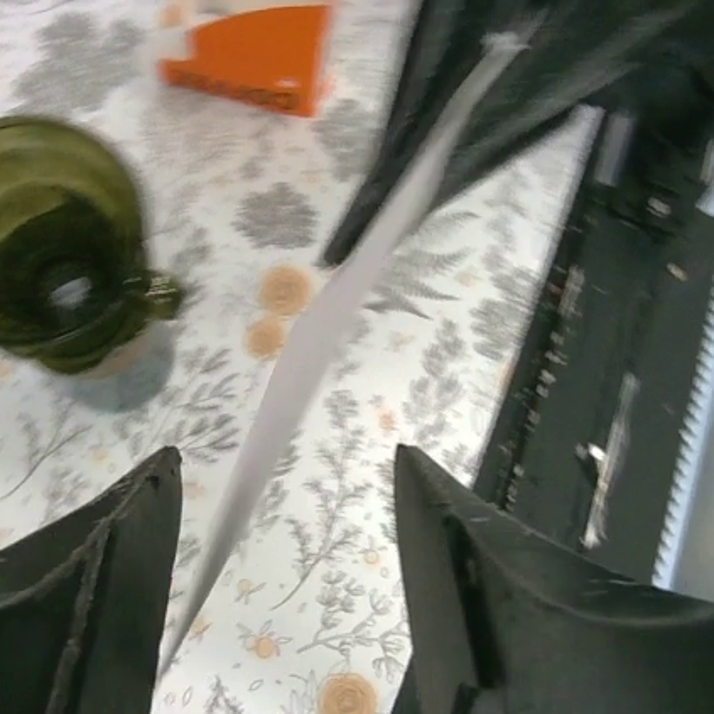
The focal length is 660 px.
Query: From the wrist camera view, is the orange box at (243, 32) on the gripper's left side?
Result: yes
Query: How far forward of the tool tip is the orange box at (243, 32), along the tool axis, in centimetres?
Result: around 37.6 centimeters
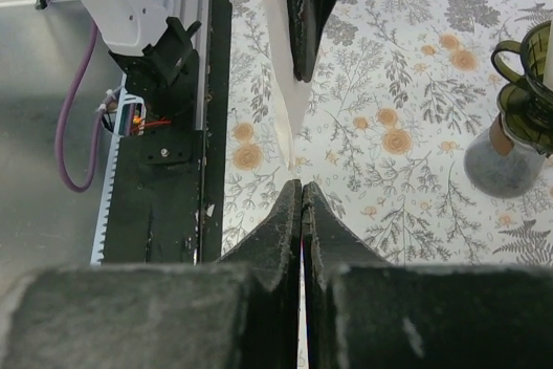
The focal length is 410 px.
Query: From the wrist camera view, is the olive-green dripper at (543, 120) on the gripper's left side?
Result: no
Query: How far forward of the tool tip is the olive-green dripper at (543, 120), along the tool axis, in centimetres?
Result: around 18.8 centimeters
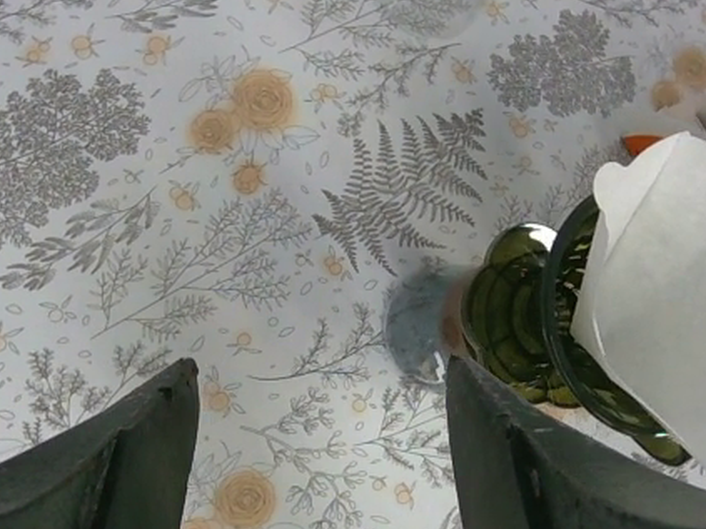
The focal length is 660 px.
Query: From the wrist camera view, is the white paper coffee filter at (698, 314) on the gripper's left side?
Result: no
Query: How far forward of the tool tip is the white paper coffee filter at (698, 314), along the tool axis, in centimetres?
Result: around 6.0 centimeters
